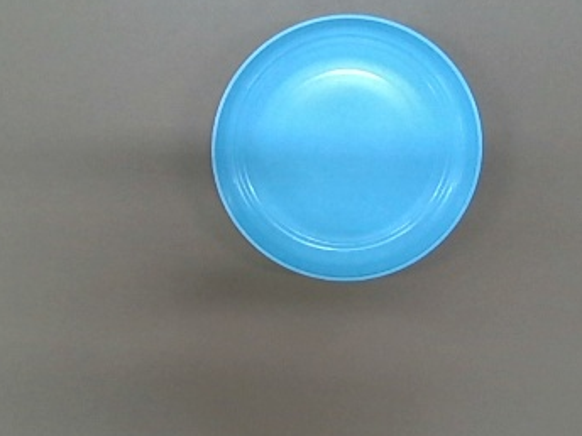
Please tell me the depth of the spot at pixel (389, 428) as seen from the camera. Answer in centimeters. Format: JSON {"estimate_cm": 57.1}
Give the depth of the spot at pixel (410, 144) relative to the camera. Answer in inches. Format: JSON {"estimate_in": 19.5}
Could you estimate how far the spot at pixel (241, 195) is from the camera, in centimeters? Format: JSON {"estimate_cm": 50.0}
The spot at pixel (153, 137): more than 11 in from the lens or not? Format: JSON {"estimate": true}
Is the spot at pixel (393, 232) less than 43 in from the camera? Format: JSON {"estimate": true}
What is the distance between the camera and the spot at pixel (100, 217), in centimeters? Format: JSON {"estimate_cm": 52.2}
